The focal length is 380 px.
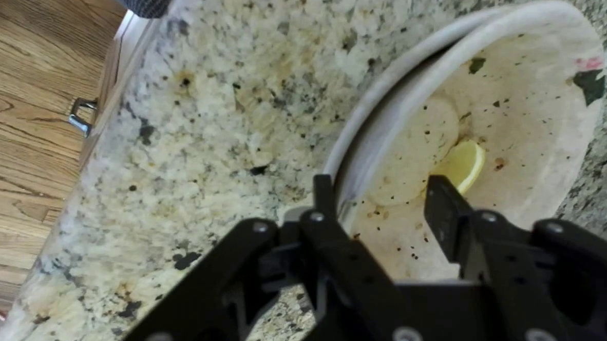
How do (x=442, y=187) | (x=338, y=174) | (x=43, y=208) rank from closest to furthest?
(x=442, y=187)
(x=338, y=174)
(x=43, y=208)

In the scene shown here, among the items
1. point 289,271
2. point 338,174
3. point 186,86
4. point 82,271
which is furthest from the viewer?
point 82,271

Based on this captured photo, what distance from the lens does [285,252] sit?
0.383 feet

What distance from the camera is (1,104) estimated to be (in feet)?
3.21

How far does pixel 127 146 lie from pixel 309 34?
0.379 ft

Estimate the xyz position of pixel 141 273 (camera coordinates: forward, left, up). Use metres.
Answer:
(0.241, 0.102, -0.065)

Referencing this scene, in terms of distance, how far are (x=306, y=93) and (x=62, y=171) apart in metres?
1.13

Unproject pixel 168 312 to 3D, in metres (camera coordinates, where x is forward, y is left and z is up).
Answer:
(0.084, 0.030, -0.031)

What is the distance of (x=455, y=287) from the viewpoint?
0.09 m

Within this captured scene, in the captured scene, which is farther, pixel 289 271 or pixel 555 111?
pixel 555 111

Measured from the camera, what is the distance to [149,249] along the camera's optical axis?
0.770 ft

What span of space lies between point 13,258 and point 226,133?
51.14 inches

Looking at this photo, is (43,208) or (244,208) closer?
(244,208)

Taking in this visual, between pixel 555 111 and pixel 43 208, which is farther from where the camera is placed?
pixel 43 208

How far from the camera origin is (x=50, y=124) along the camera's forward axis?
3.425 feet

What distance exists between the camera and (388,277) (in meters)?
0.09

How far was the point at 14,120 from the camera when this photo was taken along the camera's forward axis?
1.01 m

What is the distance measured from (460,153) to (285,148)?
5.11 inches

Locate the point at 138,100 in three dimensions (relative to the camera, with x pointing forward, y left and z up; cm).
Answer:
(19.5, 8.4, 3.6)

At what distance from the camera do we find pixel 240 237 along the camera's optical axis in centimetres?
11.3

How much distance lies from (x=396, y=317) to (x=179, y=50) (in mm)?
166

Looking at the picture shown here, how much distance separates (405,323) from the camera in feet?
0.23

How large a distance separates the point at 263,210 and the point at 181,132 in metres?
0.08
